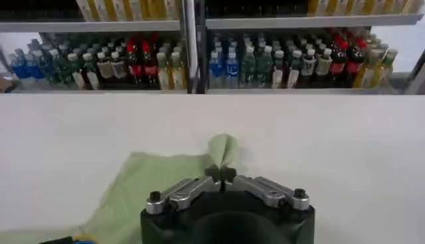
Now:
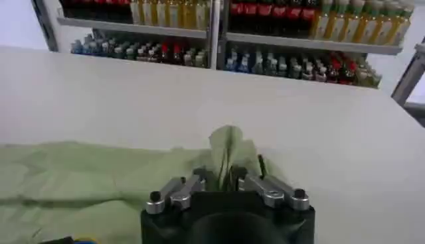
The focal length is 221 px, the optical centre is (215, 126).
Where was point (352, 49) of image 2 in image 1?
[361, 23]
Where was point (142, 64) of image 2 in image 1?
[78, 98]
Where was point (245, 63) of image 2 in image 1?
[233, 55]
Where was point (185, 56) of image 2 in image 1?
[158, 55]
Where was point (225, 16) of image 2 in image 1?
[201, 0]
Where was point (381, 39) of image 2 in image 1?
[397, 6]
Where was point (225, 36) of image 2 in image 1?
[204, 23]
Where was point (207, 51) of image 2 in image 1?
[184, 43]
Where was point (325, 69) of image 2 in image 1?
[329, 51]
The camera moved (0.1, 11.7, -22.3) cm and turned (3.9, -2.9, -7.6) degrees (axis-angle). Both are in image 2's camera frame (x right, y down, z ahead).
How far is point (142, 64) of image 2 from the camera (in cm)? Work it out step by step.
Same point in image 1: (78, 98)
Lens distortion: small
Without the rotation = (78, 98) rotated by (-3.9, 2.9, 7.6) degrees = (98, 97)
Parallax in x = 98 − 142 = -44 px
Pixels from centre = 98 − 215 = -117 px
Depth = (focal length × move right − pixels from centre × move ahead) ÷ parallax = (221 × 0.1 − (-117) × (-22.3)) ÷ (-44) = (22.1 − 2609.1) ÷ (-44) = -2587 ÷ (-44) = 58.8 cm
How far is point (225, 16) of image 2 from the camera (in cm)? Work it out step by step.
Same point in image 1: (201, 0)
Lens distortion: small
Without the rotation = (201, 0) rotated by (-3.9, 2.9, 7.6) degrees = (228, 19)
Parallax in x = 228 − 225 = 3 px, too small to triangulate
Depth ≈ 111.0 cm
